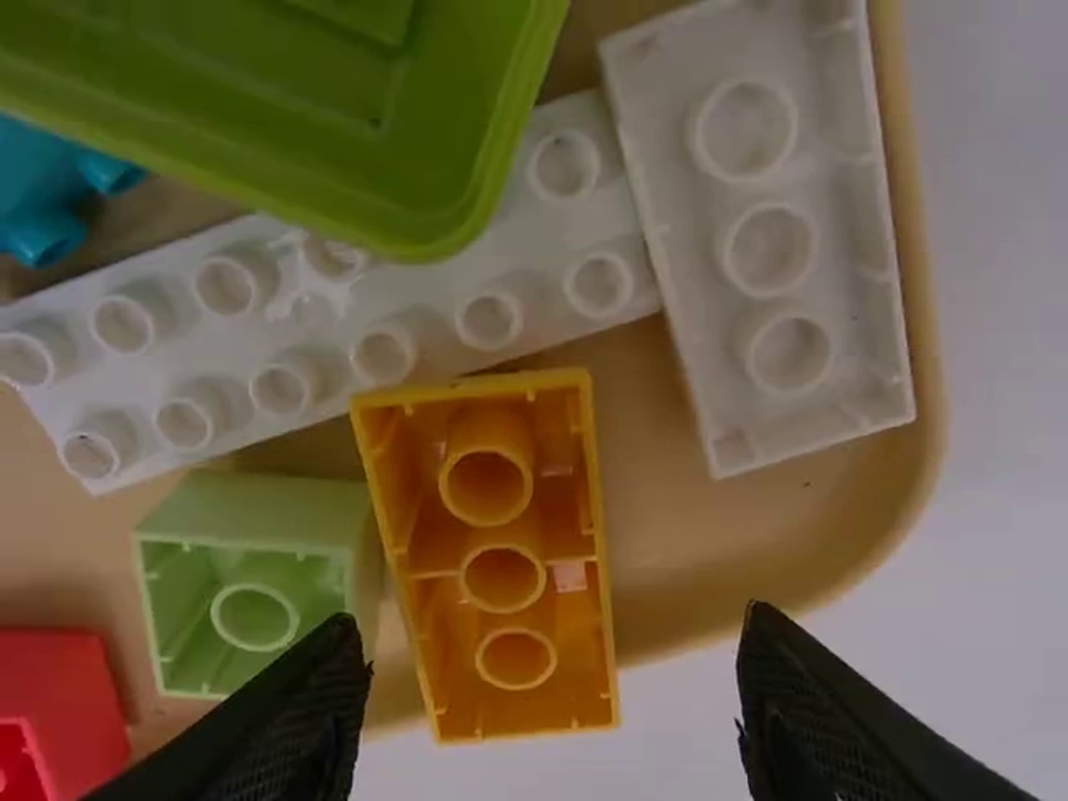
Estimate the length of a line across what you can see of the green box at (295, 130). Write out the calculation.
Actual size ~ 3.7 cm
Endpoints: (55, 130), (523, 130)
Size in pixels = 523 - 55 = 468 px
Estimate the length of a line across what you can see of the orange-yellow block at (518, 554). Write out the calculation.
Actual size ~ 3.1 cm
Endpoints: (391, 566), (604, 546)
Size in pixels = sqrt((604 - 391)**2 + (566 - 546)**2) = 214 px
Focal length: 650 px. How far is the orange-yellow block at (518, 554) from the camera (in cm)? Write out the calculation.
Depth = focal length * actual size / size in pixels = 650 * 3.1 / 214 = 9.4 cm
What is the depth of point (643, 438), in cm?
11.3
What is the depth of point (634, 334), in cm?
10.5
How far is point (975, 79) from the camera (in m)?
0.096
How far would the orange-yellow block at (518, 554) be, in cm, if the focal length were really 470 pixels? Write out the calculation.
Depth = focal length * actual size / size in pixels = 470 * 3.1 / 214 = 6.8 cm
